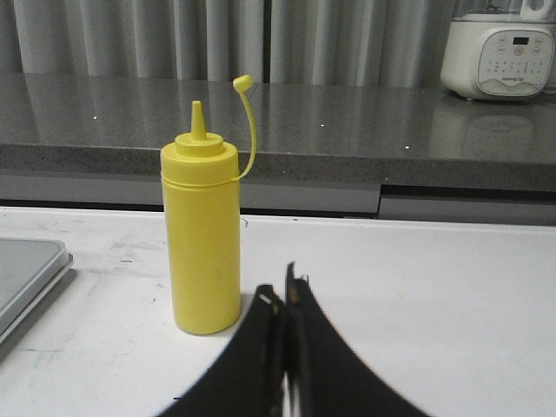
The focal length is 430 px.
The camera sees the white kitchen appliance seen at <499, 48> at a depth of 85 cm.
Measured point to point, the bottle seen at <204, 244> and the white kitchen appliance seen at <499, 48> are 79 cm apart.
The z-distance from the camera to the bottle seen at <204, 244> is 34 cm.
The camera is separated from the surface at <521, 49> by 85 cm.
The estimated depth of the surface at <308, 249> from the camera is 52 cm.
Along the camera's viewing axis, the surface at <210, 162> is 32 cm out.
